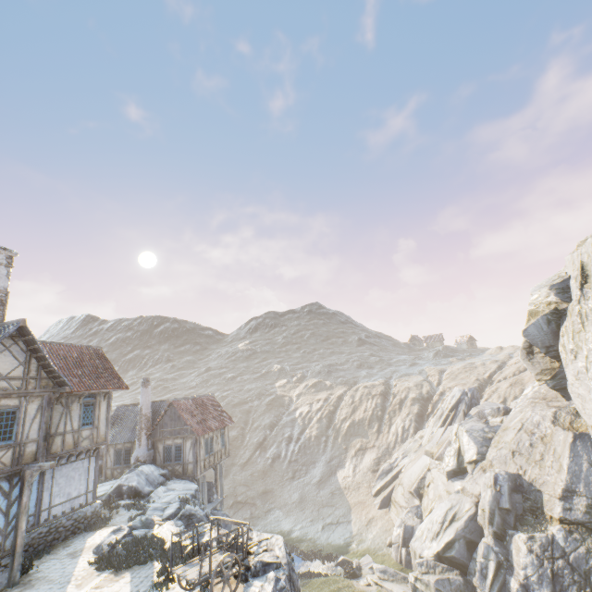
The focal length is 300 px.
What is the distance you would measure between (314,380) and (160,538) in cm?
6371

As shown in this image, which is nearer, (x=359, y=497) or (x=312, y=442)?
(x=359, y=497)

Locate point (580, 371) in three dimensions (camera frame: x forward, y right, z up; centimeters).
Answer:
(1752, 1683, -446)

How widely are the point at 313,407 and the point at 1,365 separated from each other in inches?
2123

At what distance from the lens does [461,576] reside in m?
18.6

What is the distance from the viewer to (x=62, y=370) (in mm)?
16312

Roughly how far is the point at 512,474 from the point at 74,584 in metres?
25.3

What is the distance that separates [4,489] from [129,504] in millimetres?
8525

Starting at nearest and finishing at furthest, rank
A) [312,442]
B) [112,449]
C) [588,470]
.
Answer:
[588,470], [112,449], [312,442]

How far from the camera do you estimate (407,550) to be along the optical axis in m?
24.6

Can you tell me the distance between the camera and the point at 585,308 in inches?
694

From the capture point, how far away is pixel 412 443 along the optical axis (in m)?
39.4

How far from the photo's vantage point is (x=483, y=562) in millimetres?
18438

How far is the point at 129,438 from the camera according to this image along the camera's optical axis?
1008 inches

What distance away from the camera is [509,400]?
39.0 meters

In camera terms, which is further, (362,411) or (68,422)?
(362,411)

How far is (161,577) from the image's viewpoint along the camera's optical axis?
34.7ft

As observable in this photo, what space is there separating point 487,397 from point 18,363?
50.2 metres

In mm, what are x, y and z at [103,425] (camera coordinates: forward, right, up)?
(17359, -11311, -7622)

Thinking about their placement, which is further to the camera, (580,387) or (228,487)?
(228,487)

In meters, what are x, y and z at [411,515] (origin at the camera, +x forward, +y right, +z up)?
(27.52, 10.71, -20.42)

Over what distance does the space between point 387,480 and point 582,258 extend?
99.8 feet

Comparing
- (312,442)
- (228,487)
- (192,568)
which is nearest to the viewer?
(192,568)
